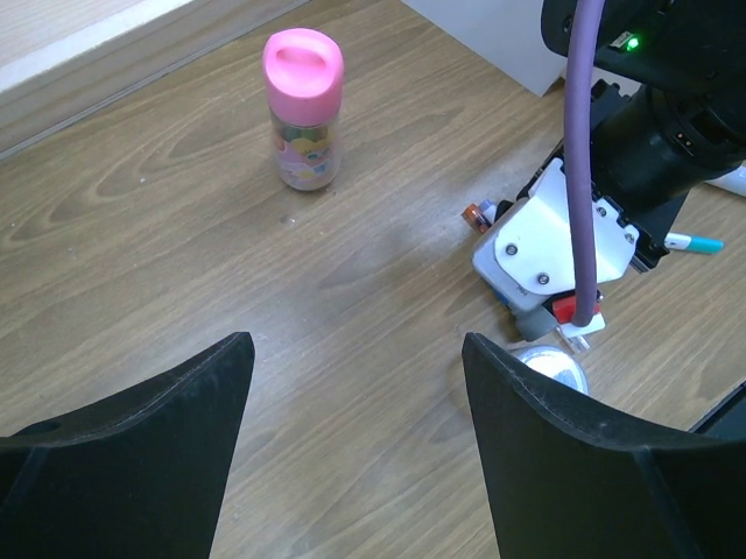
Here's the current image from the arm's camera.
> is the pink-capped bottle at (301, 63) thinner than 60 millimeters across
yep
